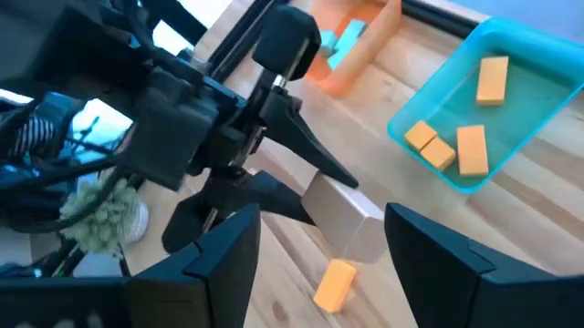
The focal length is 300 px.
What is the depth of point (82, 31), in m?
0.143
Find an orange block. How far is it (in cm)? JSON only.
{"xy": [339, 274], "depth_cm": 38.5}
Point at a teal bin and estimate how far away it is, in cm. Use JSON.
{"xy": [546, 58], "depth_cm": 33.7}
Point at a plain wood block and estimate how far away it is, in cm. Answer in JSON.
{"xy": [494, 64], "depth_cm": 37.9}
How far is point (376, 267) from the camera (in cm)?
39.4
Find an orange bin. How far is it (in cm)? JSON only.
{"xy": [333, 13], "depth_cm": 53.4}
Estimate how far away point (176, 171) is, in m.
0.159
